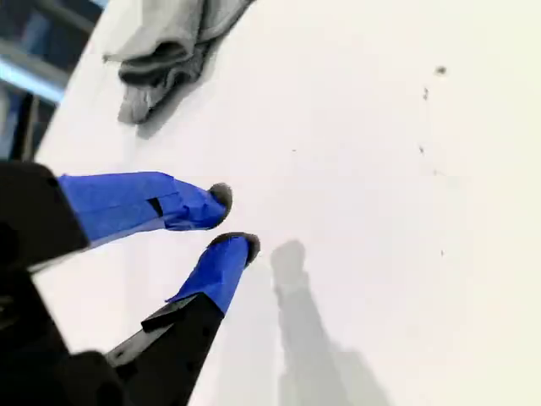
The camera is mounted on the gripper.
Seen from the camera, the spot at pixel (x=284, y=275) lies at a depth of 16.1 centimeters.
